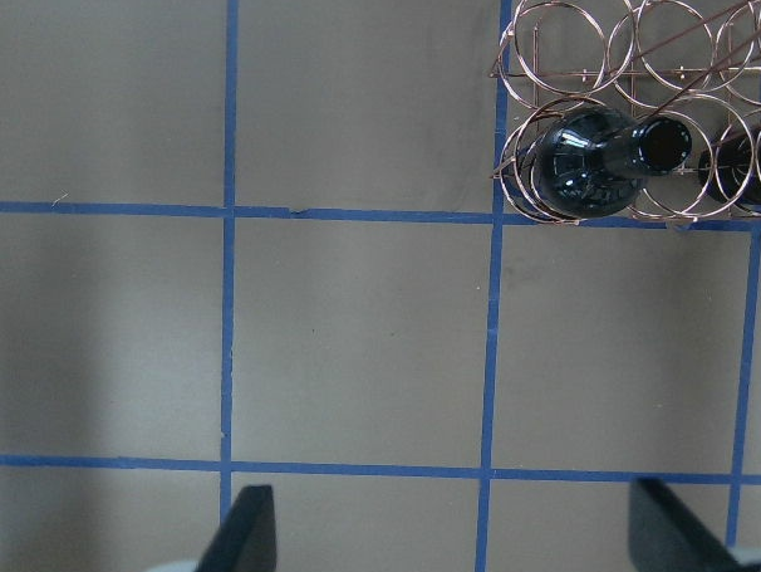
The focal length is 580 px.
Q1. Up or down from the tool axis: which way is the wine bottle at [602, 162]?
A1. Up.

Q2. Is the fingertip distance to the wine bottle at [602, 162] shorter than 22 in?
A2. Yes.

